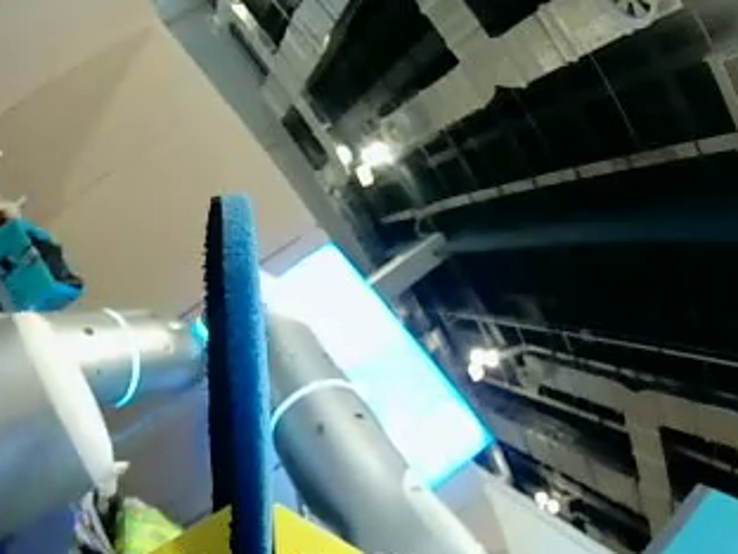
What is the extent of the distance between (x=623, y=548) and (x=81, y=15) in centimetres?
882.1

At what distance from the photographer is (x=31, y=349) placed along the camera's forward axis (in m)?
0.177

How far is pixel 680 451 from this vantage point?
17.269ft

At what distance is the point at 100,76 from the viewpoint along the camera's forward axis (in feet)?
7.125

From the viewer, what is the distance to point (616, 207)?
4757mm

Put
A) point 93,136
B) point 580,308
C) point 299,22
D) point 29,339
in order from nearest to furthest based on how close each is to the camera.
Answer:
point 29,339
point 93,136
point 580,308
point 299,22

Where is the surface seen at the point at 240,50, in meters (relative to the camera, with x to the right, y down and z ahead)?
(-1.989, -3.832, 7.607)

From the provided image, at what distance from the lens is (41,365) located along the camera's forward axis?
17.4 centimetres

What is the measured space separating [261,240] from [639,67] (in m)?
3.589

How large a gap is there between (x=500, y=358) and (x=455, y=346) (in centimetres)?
93.5

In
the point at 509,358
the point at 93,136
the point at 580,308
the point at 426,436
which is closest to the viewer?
the point at 426,436

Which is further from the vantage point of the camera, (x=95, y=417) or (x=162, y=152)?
(x=162, y=152)

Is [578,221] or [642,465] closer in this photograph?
[578,221]

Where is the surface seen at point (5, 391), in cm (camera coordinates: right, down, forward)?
(-14.6, 4.6, 16.0)

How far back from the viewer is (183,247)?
2.184 metres

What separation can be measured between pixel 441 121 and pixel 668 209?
9.206 ft

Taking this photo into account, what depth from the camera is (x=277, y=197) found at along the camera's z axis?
2.324 meters

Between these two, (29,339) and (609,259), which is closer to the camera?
(29,339)

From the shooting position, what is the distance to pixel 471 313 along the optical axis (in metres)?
7.704

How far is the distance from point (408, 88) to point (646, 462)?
583.9 centimetres

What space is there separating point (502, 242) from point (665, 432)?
10.840ft

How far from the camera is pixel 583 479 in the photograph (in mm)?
6991

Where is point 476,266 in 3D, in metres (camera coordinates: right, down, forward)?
(1.563, -0.165, 7.138)
